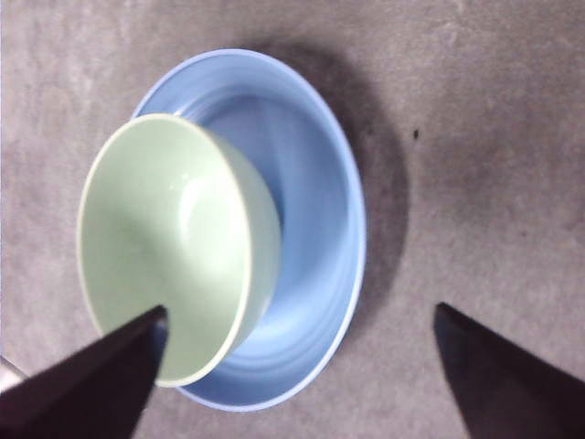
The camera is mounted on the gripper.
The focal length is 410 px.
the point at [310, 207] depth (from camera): 23 cm
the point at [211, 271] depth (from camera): 26 cm
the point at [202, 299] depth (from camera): 26 cm
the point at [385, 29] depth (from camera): 20 cm
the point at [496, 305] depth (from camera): 18 cm
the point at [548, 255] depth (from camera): 17 cm
